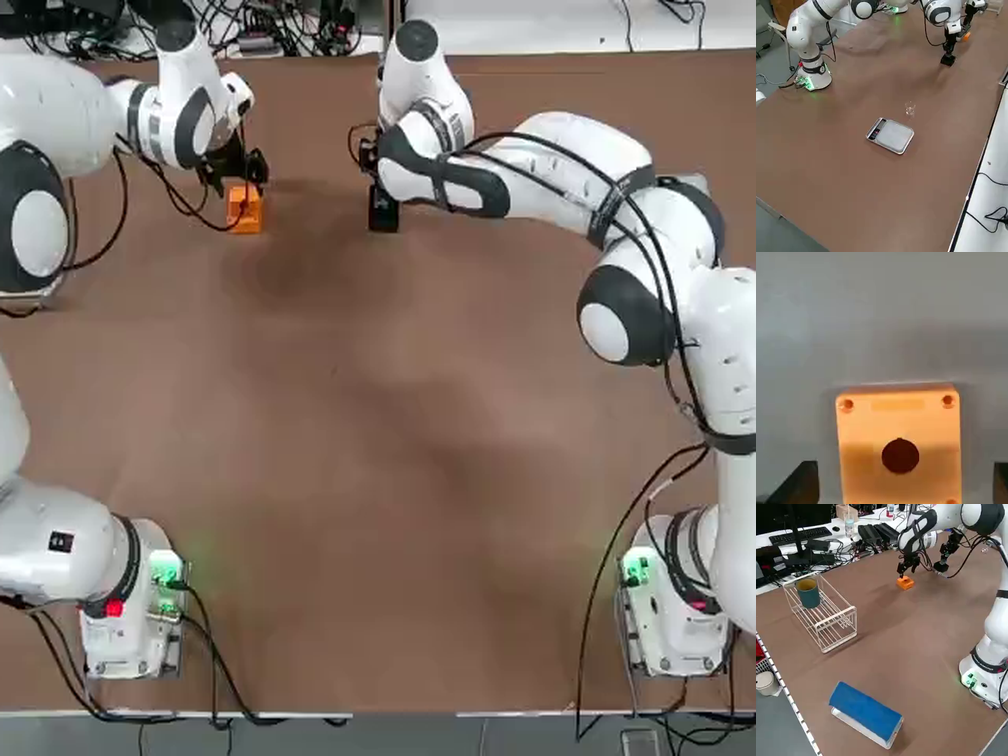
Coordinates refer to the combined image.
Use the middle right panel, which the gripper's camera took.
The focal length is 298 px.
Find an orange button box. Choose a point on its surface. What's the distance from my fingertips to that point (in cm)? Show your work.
Where the fingertips would meet: pixel (907, 466), depth ≈ 15.6 cm
Orange button box: pixel (898, 451), depth ≈ 17.5 cm
Forward = object depth − fingertip depth = 17.5 − 15.6 = 1.9 cm
Right of the fingertips ≈ -0.7 cm
Down from the fingertips ≈ -0.3 cm
Straight-line distance = √(forward² + right² + down²) = √(1.9² + (-0.7)² + (-0.3)²) = 2.0 cm
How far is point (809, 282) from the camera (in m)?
0.187
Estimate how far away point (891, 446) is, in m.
0.174
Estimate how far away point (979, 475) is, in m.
0.205
